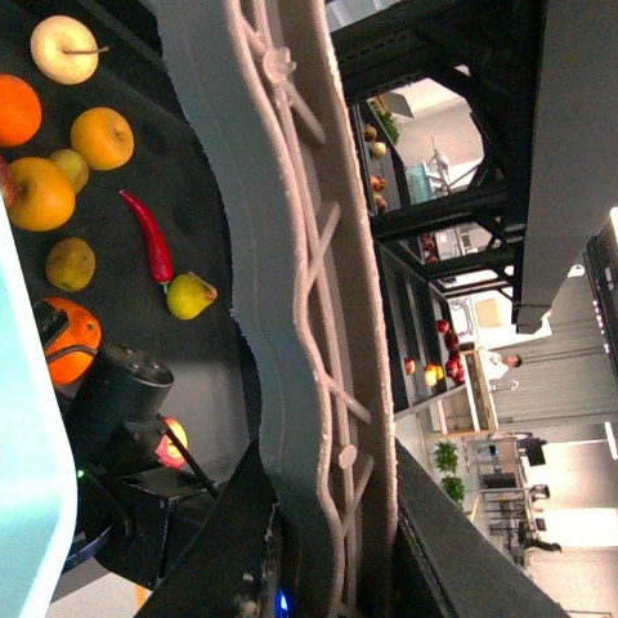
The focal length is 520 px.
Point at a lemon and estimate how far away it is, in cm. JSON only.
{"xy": [70, 263], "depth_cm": 60.1}
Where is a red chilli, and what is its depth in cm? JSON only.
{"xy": [161, 264], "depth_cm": 78.0}
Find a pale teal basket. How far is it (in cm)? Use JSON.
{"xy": [16, 502], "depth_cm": 24.2}
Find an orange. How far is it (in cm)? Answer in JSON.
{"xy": [7, 99], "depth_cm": 54.1}
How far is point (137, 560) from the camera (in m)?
0.313
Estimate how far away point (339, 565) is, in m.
0.065
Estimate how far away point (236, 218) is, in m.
0.065
